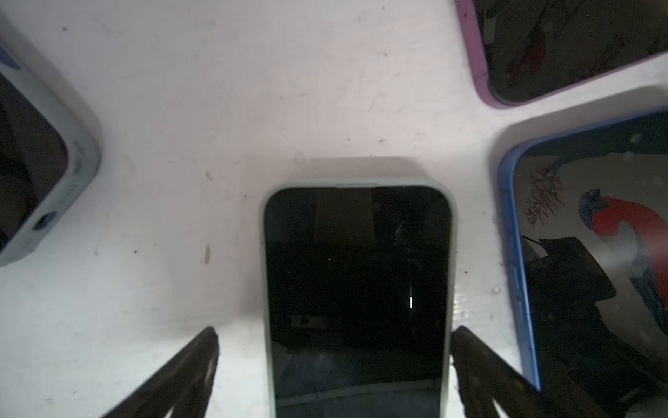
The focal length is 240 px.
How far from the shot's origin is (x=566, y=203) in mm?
87

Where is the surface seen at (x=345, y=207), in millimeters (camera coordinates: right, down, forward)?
(4, -1, 90)

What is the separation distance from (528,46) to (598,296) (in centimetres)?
9.2

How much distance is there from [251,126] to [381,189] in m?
0.057

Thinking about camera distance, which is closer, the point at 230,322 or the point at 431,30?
the point at 431,30

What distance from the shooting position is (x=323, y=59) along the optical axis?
8.9 centimetres

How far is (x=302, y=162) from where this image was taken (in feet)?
0.317

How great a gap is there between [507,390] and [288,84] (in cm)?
11.6

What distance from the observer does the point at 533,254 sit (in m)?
0.091

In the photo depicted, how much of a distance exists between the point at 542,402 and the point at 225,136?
12.7 centimetres

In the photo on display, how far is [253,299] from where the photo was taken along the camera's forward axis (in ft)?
0.347

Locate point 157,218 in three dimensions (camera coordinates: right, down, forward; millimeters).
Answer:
(-77, 4, 102)

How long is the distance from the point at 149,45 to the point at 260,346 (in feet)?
0.414

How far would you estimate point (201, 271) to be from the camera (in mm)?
105

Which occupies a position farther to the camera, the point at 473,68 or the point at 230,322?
the point at 230,322

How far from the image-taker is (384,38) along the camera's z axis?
0.088 metres

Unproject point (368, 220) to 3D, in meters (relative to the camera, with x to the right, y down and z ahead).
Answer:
(0.013, 0.004, 0.091)

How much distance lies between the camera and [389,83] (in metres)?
0.090

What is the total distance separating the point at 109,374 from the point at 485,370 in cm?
16.2

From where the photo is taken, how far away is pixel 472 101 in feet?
0.296
